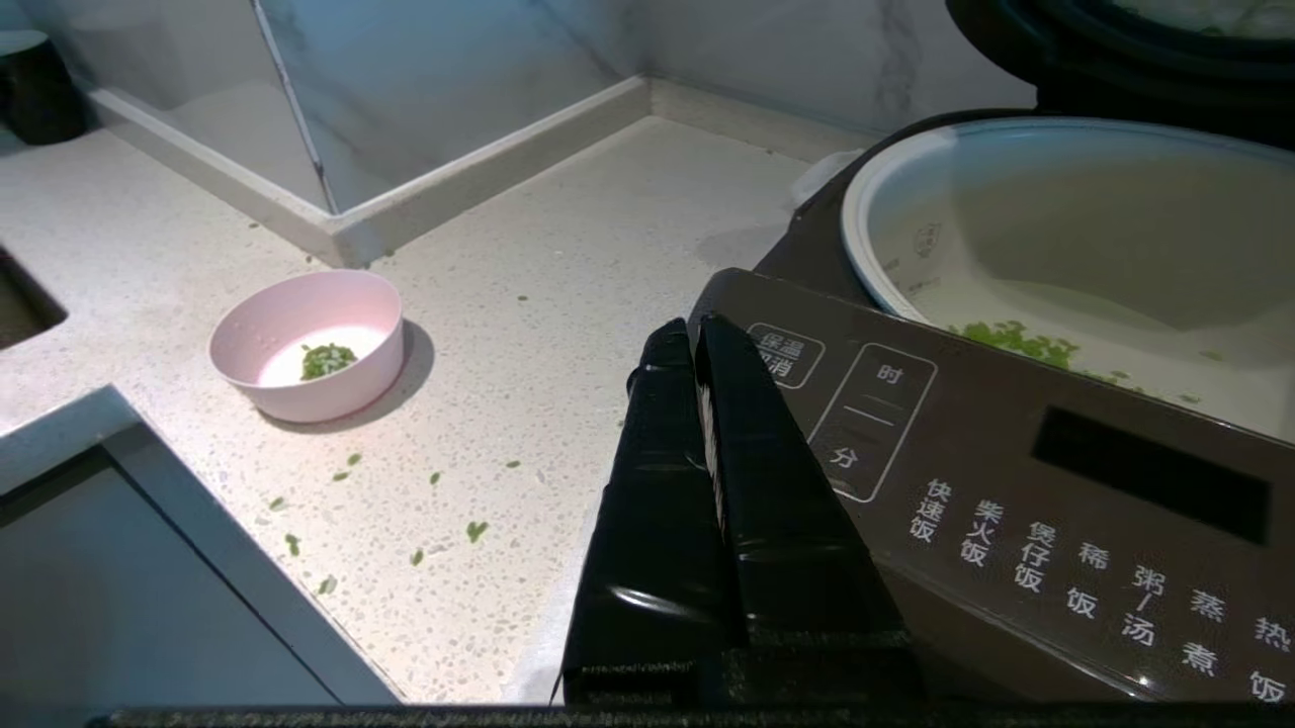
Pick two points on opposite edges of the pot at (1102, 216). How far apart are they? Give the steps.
Physical size ~ 11.8 cm
Edges: (1062, 341), (1133, 123)
Size in pixels = sqrt((1133 - 1062)**2 + (341 - 123)**2) = 229 px
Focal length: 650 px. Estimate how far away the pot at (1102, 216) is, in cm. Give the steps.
Depth = focal length * physical size / size in pixels = 650 * 11.8 / 229 = 33.5 cm
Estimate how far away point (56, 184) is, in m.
0.660
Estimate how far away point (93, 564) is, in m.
0.513
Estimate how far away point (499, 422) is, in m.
0.418
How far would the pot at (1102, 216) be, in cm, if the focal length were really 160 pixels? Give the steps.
Depth = focal length * physical size / size in pixels = 160 * 11.8 / 229 = 8.2 cm
